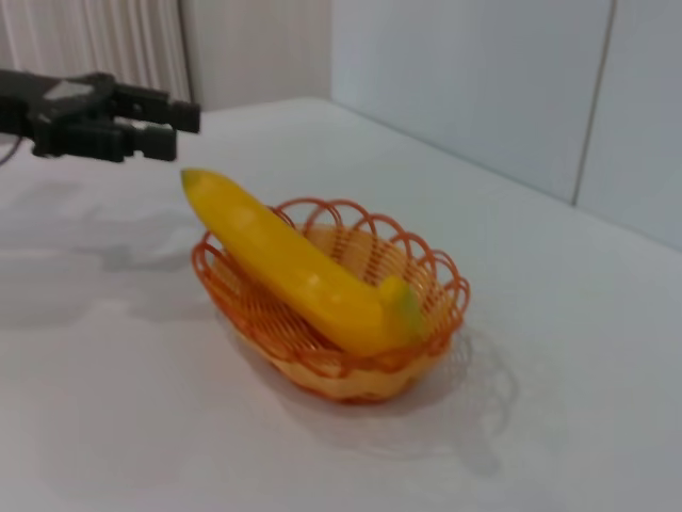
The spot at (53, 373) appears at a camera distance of 34.4 cm.
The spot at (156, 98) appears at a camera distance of 39.1 cm.
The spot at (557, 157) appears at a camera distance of 53.1 cm.
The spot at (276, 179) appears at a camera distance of 58.9 cm.
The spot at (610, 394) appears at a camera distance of 32.4 cm.
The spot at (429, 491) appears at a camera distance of 27.1 cm.
